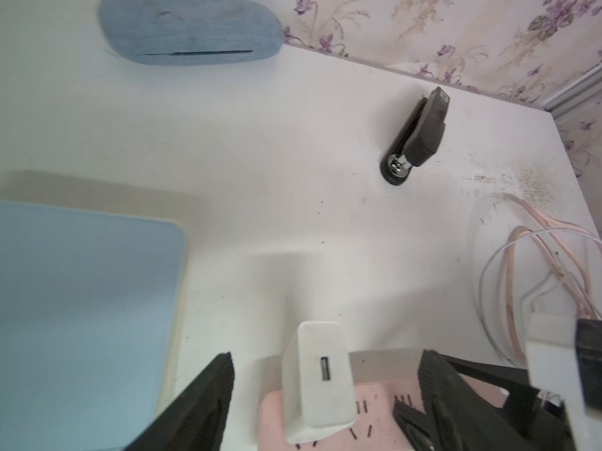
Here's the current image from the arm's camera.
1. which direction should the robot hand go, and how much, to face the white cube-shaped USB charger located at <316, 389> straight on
left 0.7 cm, down 5.2 cm
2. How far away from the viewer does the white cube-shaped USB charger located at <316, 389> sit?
13.9 cm
